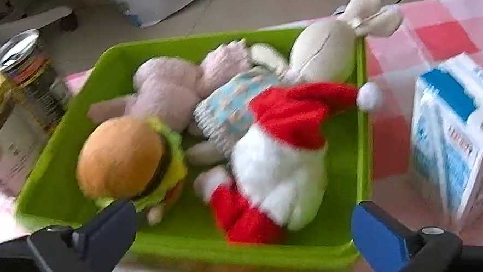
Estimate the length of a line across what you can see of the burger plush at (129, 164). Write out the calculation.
Actual size ≈ 7.9 cm
Edge pixels: (81, 150), (184, 180)
Size in pixels = √((184 − 81)² + (180 − 150)²) = 107 px
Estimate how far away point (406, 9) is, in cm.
42.7
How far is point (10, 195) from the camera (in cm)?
36.2
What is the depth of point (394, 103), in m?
0.340
